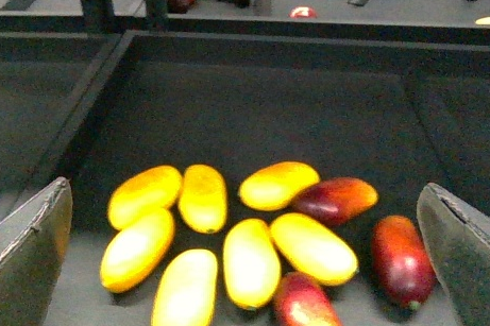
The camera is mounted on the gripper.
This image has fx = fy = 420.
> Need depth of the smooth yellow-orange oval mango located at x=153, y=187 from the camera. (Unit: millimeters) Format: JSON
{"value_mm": 600}
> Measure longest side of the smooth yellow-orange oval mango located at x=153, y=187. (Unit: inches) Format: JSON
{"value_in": 4.5}
